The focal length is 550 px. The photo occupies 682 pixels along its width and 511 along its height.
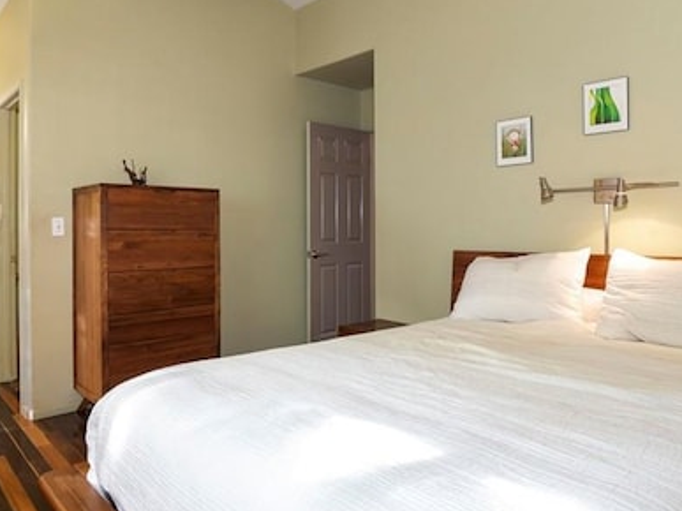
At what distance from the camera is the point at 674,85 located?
2.54 metres

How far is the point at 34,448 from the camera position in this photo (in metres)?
2.91

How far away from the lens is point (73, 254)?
11.3ft

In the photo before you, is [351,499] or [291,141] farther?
[291,141]

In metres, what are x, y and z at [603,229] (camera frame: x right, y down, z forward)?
(1.29, -0.13, 2.79)

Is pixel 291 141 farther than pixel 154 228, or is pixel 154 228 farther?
pixel 291 141

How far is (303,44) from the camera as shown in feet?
14.6

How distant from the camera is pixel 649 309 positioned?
2240mm

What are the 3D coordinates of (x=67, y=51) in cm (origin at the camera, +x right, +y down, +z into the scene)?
(-176, -131, 334)

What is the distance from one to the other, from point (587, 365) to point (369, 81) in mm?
3565

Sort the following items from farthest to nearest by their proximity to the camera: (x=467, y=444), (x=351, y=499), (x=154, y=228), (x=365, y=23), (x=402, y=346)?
(x=365, y=23) > (x=154, y=228) > (x=402, y=346) > (x=467, y=444) > (x=351, y=499)

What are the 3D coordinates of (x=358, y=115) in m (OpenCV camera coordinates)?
(0.16, -1.33, 5.09)

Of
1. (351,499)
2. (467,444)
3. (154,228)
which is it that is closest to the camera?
(351,499)

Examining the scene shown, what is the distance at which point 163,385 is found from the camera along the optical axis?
166 cm

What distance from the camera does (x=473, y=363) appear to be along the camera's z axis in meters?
1.93

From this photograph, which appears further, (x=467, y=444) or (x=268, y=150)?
(x=268, y=150)

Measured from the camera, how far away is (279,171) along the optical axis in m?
4.44

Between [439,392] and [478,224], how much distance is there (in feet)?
6.31

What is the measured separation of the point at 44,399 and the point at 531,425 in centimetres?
312

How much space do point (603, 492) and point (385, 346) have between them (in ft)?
4.09

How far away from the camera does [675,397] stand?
60.2 inches

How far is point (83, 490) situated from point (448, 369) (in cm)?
119

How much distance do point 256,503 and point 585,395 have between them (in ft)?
3.17
